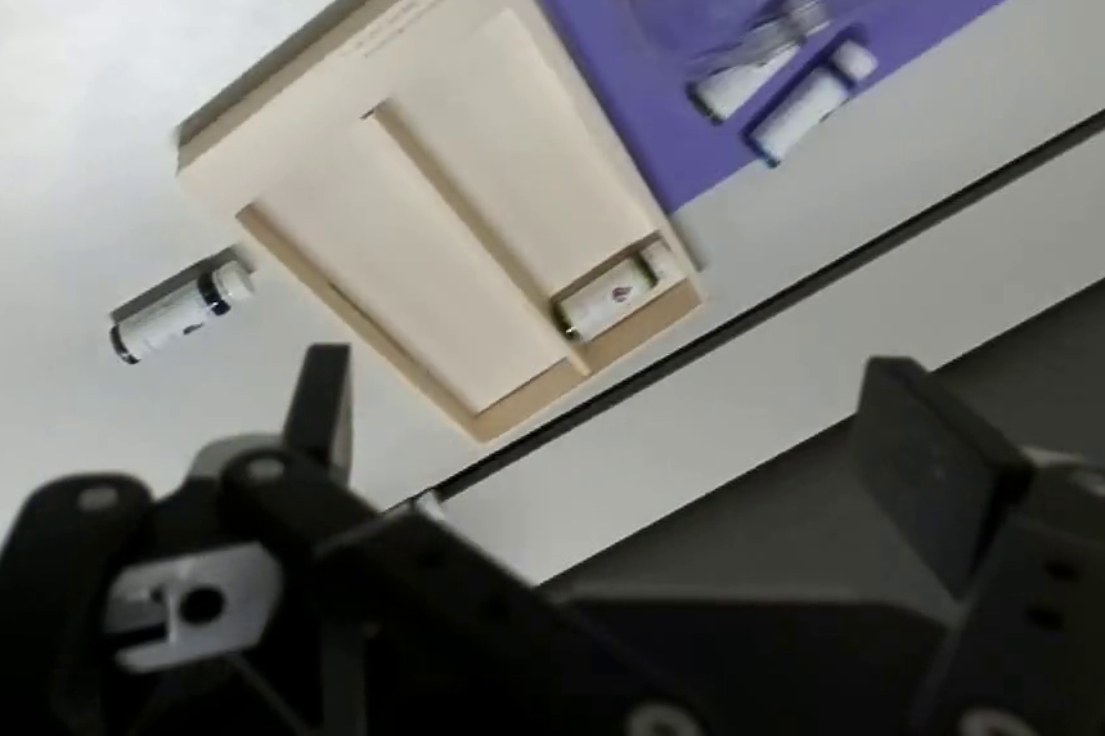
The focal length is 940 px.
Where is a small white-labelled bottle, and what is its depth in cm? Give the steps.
Pixel: (206, 296)
Opposite edges: (115, 348), (249, 274)
Size in the image = √((249 − 115)² + (348 − 274)²) = 153 px
True size ≈ 8.1 cm
Depth = focal length × true size ÷ size in the image = 940 × 8.1 ÷ 153 = 49.8 cm
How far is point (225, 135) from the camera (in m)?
0.439
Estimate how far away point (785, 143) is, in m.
0.527
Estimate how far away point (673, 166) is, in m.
0.543
